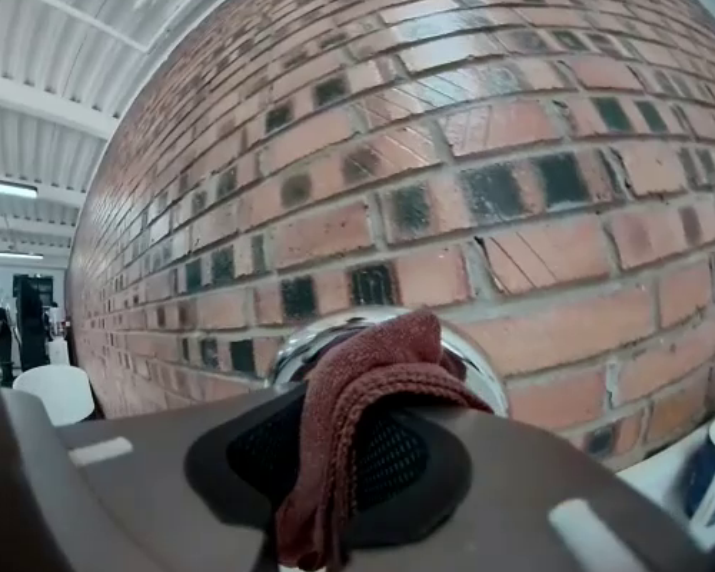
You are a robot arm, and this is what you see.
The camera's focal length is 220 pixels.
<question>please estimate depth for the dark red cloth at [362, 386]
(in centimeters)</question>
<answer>It's about 8.1 cm away.</answer>
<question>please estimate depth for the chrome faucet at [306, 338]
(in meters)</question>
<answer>The depth is 0.109 m.</answer>
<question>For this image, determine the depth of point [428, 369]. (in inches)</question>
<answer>It's about 3.3 in away.</answer>
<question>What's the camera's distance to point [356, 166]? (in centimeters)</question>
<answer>Its depth is about 19.6 cm.</answer>
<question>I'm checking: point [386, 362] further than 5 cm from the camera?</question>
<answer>Yes.</answer>
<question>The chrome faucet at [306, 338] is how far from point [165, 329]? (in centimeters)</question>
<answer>My estimate is 40.4 cm.</answer>
